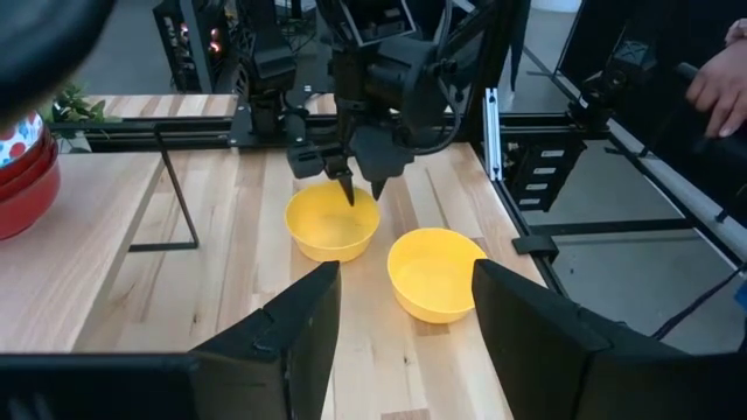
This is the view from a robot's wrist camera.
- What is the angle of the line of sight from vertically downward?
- About 46°.
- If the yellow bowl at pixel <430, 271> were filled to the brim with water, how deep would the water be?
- About 4.1 cm.
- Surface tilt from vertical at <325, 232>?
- About 86°.
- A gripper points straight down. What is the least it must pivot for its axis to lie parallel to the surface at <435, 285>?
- About 89°.
